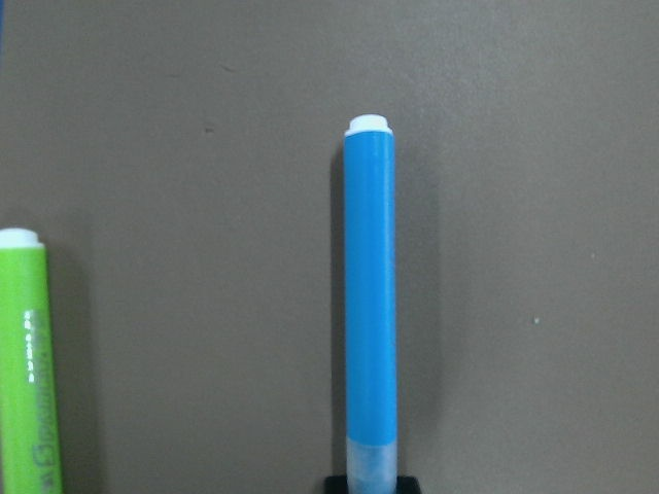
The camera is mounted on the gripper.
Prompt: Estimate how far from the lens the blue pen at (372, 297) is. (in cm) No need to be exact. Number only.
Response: 13

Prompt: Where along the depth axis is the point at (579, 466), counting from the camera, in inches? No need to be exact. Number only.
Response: 6

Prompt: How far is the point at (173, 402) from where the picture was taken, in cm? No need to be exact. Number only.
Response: 15

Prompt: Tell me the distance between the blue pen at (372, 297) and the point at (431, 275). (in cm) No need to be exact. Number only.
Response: 3

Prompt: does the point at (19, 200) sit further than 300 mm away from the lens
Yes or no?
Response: No.

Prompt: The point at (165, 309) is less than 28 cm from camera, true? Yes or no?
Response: Yes.

